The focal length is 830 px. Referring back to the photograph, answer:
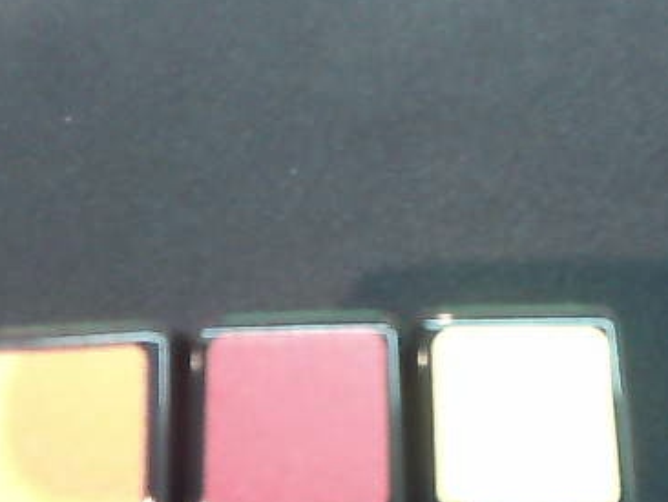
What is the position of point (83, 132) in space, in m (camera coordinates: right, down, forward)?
(-0.058, -0.028, 0.199)

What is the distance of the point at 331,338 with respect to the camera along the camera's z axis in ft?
0.260

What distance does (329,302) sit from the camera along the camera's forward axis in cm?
16.8

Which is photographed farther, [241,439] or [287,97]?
[287,97]

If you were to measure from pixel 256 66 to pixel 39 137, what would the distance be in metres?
0.054

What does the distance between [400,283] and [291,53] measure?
0.205 feet

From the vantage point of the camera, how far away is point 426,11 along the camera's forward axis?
18.5 centimetres

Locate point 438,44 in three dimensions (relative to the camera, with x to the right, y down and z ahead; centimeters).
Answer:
(2.3, -4.6, 18.1)

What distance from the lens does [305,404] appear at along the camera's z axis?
0.078m

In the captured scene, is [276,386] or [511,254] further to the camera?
[511,254]

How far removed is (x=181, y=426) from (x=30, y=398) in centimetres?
1.3

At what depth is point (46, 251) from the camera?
191mm

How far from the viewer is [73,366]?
0.077 m

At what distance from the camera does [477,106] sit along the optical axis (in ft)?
0.568

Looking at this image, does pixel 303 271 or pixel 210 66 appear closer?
pixel 303 271

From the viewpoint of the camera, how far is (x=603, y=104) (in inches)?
6.50

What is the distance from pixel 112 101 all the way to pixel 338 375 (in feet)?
0.460

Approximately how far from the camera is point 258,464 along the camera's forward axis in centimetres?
7.8

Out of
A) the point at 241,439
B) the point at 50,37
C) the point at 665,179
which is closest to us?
the point at 241,439

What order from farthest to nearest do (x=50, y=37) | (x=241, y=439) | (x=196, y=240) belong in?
(x=50, y=37) > (x=196, y=240) > (x=241, y=439)

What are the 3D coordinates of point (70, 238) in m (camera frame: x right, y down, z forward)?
(-0.058, -0.003, 0.190)

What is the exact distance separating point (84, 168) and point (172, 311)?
0.142 feet

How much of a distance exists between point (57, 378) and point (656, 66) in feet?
0.444
